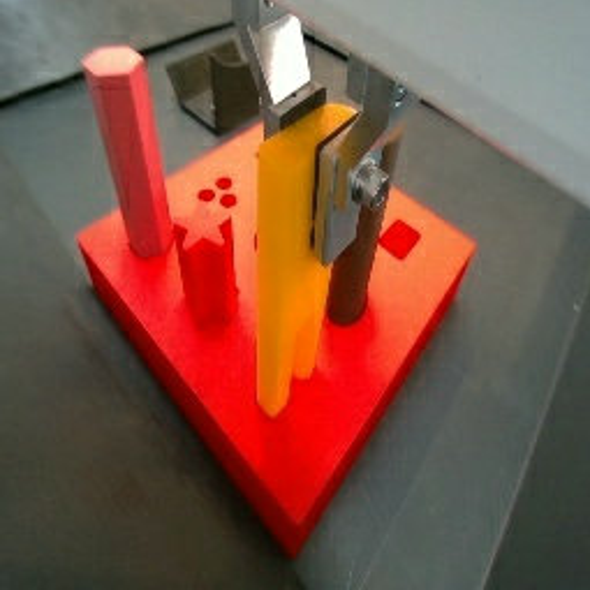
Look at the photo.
Q1. Guess how far the surface at (493, 227) is from the lens. Report lengths in mm.
A1. 403 mm

Q2. How much distance separates the camera from the surface at (190, 269)? Report lengths in mm.
A2. 216 mm

Q3. Is the surface at (563, 207) less than 240 mm away from where the picture was taken? Reply YES or NO.
A3. NO

Q4. Say which is nearer to the lens: the surface at (274, 299) or the surface at (172, 320).
A4. the surface at (274, 299)

Q5. As seen in the photo, which lies farther from the camera: the surface at (82, 563) or the surface at (144, 547)?
A5. the surface at (144, 547)

Q6. distance from the surface at (563, 207) to the surface at (172, 320)? Report lengths in mm.
A6. 456 mm

Q7. I want to know how far the surface at (190, 269) is from the surface at (493, 227). Report lengths in mm.
A7. 342 mm

